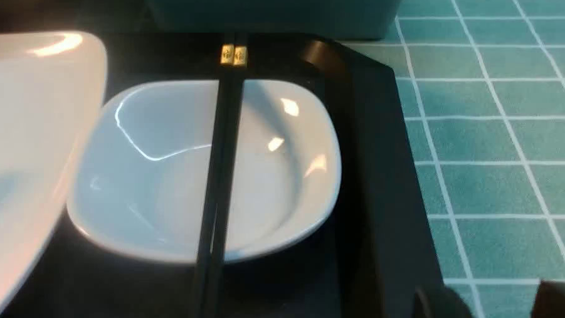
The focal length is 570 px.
The depth offset of the spot at pixel (x=538, y=137) relative to the spot at pixel (x=49, y=213) is 7.6 cm.
The range from the camera to the spot at pixel (x=530, y=52) is 40.1 cm.
Measured in 3D, the distance from the spot at pixel (x=562, y=221) to the spot at pixel (x=538, y=137) is 6.7 cm.
The photo places the spot at pixel (x=3, y=153) at a depth of 30.8 cm.
